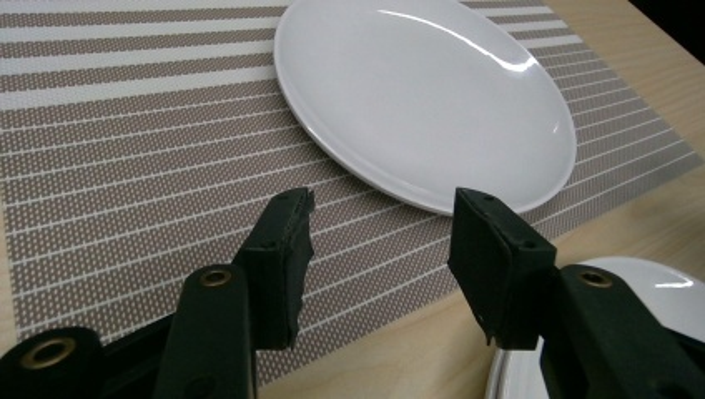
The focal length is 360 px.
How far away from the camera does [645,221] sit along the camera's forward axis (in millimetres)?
243

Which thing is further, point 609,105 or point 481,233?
point 609,105

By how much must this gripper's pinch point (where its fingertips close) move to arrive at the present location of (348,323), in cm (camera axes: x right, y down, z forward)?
(-1.1, 4.5, 4.1)

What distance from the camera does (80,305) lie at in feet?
0.43

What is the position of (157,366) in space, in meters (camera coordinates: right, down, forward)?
(-0.034, 0.029, 0.062)

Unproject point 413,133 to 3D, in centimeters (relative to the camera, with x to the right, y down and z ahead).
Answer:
(3.7, -4.0, 22.0)

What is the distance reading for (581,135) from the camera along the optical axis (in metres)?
0.27

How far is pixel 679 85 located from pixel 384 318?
16.46 inches

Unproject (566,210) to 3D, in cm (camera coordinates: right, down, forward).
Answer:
(13.5, 0.7, 22.7)

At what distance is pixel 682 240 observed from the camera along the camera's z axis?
24.4 cm

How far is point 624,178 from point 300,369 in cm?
26.3

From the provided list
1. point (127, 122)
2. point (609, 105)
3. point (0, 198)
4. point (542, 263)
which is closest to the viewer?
point (542, 263)

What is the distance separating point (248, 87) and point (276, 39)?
3.2 cm

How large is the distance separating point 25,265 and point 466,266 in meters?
0.15

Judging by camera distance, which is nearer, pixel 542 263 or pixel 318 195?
pixel 542 263

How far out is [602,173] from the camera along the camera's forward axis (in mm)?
257

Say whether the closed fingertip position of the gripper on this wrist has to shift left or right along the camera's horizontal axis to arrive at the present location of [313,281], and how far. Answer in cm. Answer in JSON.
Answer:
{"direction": "left", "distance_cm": 2.7}

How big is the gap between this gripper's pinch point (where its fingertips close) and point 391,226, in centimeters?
7.2

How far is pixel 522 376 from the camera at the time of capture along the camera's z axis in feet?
0.46

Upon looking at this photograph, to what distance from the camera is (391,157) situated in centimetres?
20.4

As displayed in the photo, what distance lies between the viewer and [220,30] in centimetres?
22.3

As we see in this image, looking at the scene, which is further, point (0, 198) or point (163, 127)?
point (163, 127)

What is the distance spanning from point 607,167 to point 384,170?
185mm

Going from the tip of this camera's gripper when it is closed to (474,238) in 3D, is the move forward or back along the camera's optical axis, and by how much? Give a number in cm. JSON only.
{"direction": "back", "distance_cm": 3.0}

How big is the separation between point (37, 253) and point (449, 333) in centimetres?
17.1

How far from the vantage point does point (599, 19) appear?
40.1 centimetres

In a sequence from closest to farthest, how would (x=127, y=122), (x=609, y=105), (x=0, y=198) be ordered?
1. (x=0, y=198)
2. (x=127, y=122)
3. (x=609, y=105)
